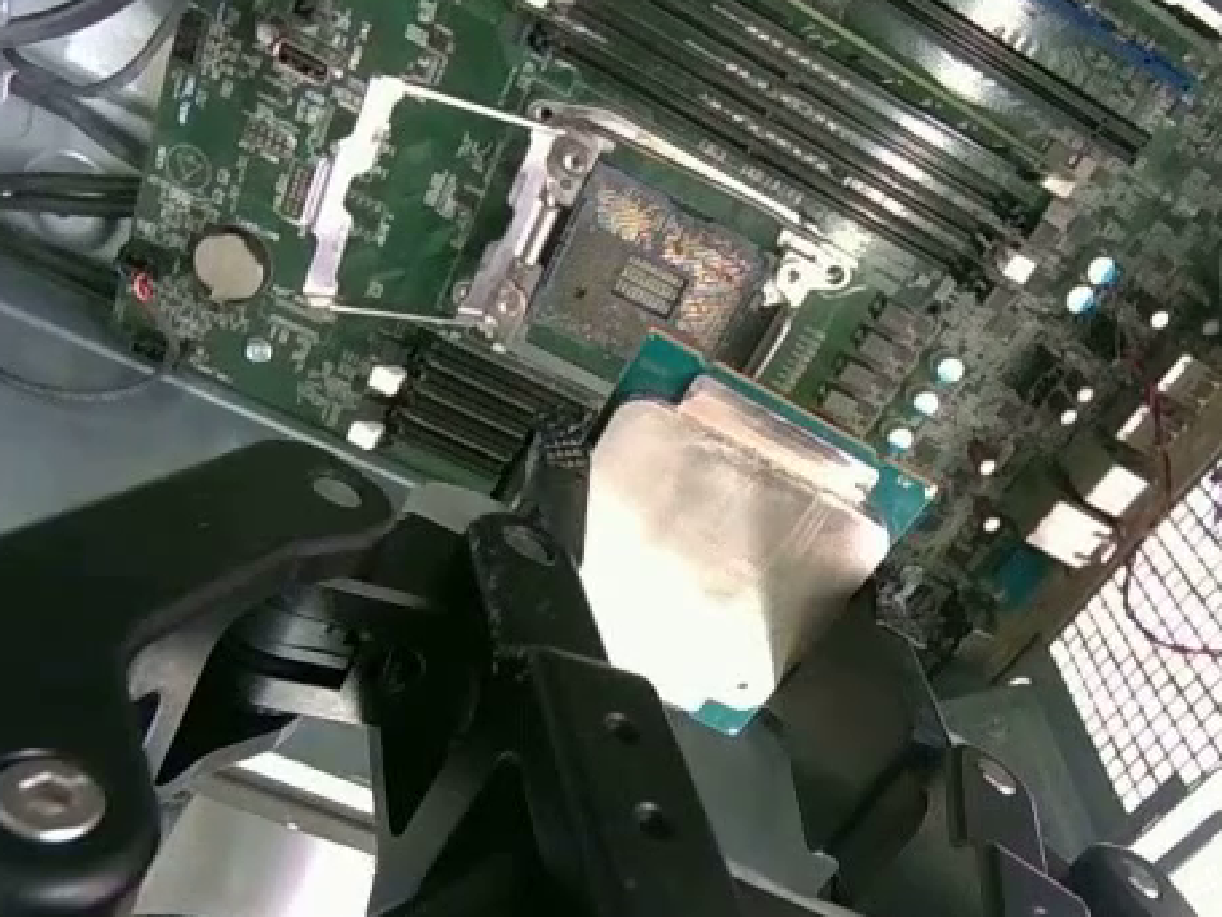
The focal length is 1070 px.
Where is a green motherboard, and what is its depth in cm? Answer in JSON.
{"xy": [941, 205], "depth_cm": 29.7}
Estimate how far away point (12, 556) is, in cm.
7.7
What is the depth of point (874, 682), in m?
0.14
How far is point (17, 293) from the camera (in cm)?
32.3
